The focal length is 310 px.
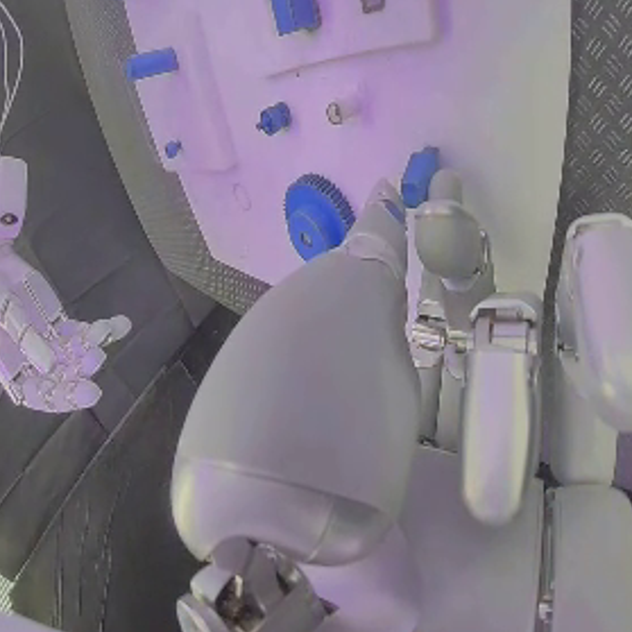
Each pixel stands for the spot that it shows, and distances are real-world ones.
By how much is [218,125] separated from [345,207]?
0.404 feet

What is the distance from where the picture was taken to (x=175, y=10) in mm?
185

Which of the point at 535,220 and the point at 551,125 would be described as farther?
the point at 535,220

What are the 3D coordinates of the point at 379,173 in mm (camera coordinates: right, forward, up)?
(34, 157, 62)

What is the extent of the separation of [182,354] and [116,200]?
1.903ft

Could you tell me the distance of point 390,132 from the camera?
13.7 cm

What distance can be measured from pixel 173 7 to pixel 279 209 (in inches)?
6.39

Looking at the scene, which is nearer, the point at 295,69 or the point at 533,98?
the point at 533,98

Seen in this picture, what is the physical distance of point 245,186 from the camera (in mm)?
258

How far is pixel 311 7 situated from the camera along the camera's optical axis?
4.31 inches

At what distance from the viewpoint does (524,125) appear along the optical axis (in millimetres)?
91

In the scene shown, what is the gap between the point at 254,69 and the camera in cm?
16.4

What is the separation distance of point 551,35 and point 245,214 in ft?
0.865

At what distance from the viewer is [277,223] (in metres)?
0.256

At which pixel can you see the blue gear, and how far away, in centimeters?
(313,216), 19.0 centimeters

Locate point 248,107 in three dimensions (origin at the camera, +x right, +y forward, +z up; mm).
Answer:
(-52, 195, 114)

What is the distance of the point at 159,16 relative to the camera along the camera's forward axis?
20.2 centimetres

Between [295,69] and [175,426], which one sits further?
[175,426]
